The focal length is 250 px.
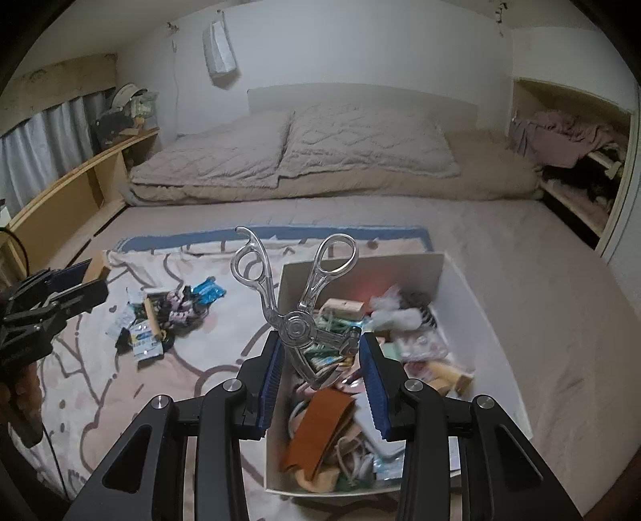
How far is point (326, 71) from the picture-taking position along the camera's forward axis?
853mm

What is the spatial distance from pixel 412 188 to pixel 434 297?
0.540m

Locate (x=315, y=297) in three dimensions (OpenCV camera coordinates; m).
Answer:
(-0.004, 0.012, 0.133)

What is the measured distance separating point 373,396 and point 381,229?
599 mm

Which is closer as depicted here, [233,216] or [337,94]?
[233,216]

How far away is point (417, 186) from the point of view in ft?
2.628

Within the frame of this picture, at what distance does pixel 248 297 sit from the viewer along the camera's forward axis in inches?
18.44

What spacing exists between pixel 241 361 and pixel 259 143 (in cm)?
81.7

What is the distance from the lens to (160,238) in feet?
2.121

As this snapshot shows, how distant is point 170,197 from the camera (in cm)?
83.2

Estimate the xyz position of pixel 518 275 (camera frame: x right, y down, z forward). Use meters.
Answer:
(0.497, -0.002, 0.485)

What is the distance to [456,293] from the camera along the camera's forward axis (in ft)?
1.104

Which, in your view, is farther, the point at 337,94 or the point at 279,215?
the point at 337,94

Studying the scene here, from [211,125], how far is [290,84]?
1.498 ft

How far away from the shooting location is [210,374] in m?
0.342

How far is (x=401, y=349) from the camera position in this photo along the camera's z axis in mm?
305

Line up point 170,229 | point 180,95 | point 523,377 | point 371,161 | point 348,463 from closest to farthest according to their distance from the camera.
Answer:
1. point 348,463
2. point 523,377
3. point 170,229
4. point 371,161
5. point 180,95

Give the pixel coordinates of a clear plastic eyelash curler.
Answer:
[296,328]
